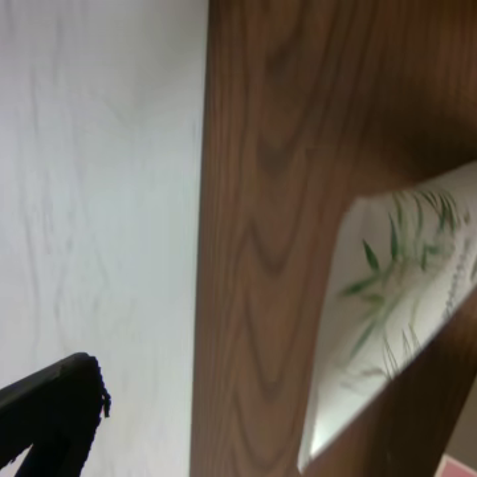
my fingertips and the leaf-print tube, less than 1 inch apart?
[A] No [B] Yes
[A]
